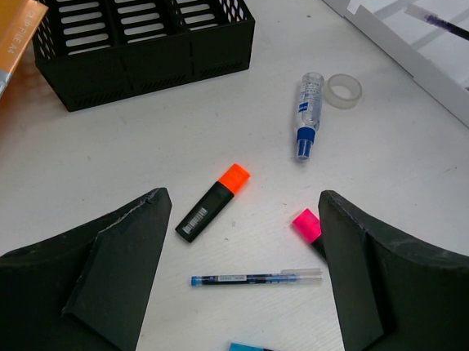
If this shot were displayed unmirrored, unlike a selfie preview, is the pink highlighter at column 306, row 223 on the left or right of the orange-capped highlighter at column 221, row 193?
right
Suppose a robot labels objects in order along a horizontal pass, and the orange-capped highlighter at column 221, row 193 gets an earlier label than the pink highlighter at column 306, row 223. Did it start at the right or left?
left
